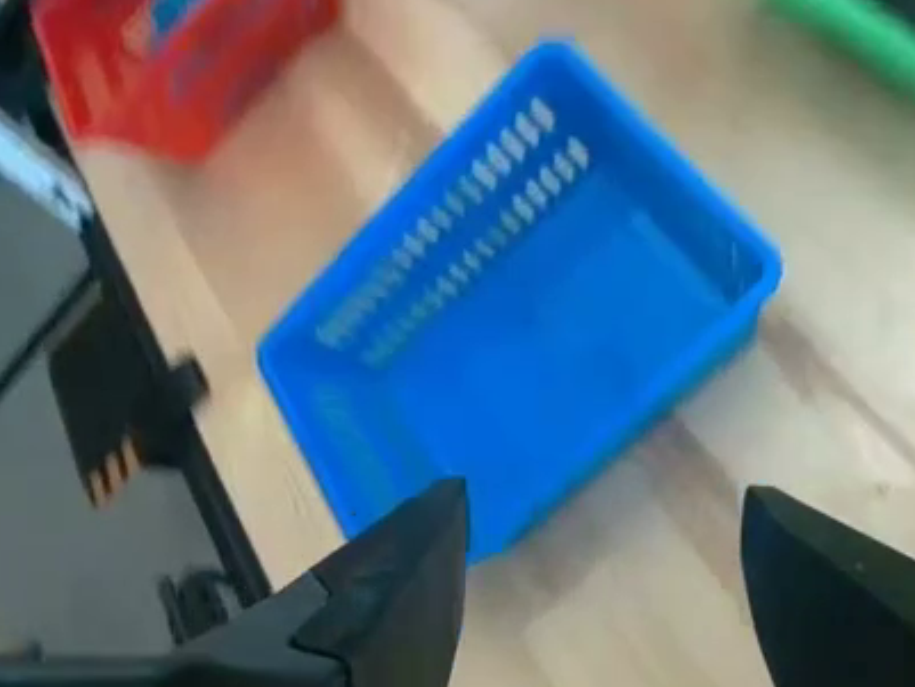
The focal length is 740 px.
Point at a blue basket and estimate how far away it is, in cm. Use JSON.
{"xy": [555, 277], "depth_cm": 27.7}
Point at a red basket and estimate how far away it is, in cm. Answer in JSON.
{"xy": [151, 97], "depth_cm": 34.1}
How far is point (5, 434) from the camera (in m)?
1.573
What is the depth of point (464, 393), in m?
0.287
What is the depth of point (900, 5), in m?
0.213
